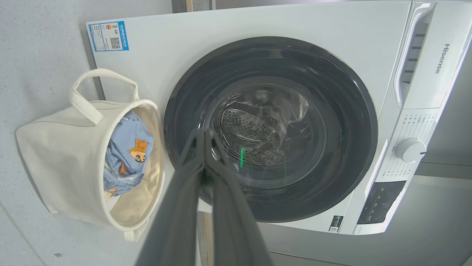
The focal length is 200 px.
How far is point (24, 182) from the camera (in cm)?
40.1
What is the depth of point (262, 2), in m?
1.01
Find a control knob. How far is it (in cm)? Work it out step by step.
Pixel: (409, 150)
Opposite edges: (403, 161), (417, 139)
Size in the image = √((417 − 403)² + (161 − 139)²) = 26 px
Physical size ≈ 5.6 cm
Distance from the camera = focal length × physical size ÷ size in the image = 200 × 5.6 ÷ 26 = 43.1 cm
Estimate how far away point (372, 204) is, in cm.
52.8
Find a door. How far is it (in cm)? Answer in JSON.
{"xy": [271, 127], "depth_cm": 53.7}
